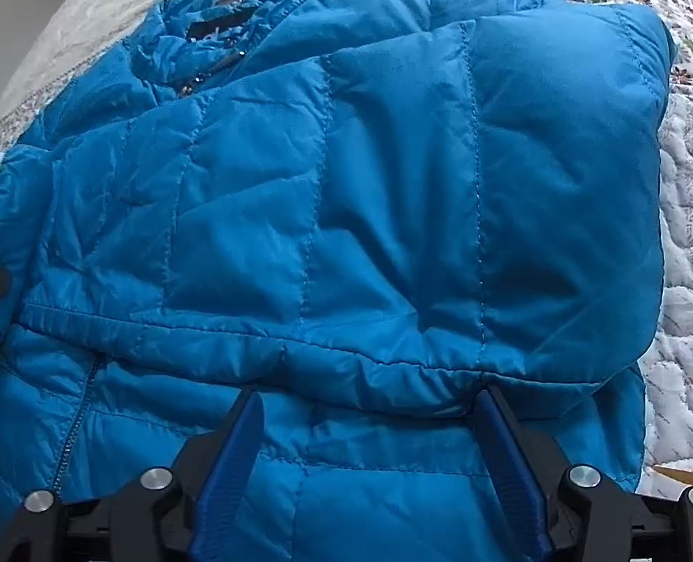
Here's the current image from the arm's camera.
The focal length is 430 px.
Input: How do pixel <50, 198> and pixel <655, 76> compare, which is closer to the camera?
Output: Pixel <655, 76>.
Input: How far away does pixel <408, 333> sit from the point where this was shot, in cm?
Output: 14.0 centimeters.
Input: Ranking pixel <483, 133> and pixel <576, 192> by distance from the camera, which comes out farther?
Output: Pixel <483, 133>.
